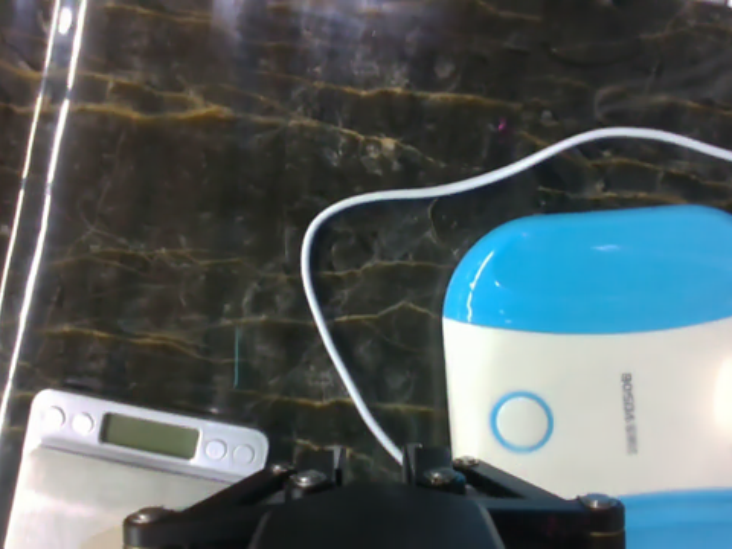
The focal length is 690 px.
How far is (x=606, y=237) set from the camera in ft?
0.987

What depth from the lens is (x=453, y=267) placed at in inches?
12.63

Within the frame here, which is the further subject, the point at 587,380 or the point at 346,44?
the point at 346,44

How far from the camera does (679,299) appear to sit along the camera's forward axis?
29.3cm

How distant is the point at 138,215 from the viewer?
0.315 meters

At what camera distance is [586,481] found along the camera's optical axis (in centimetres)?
29.8

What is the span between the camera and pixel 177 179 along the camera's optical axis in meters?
0.315

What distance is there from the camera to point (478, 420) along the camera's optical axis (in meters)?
0.303

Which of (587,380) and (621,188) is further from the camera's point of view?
(621,188)

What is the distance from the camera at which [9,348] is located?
31.6 cm

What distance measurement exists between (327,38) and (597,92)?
0.419 ft

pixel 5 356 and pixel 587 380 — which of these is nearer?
pixel 587 380

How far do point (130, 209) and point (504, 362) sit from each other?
0.180 metres

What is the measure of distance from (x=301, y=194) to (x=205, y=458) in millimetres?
126

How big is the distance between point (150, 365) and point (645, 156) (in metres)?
0.250

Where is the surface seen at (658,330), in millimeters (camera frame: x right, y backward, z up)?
(125, -292, -24)

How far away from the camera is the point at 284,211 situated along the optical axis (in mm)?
318

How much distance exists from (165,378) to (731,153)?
285mm

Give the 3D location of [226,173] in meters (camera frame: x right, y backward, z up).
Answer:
(-0.063, -0.316, 0.046)

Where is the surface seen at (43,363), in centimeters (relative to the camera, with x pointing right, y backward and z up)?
(-14.5, -31.7, -4.0)
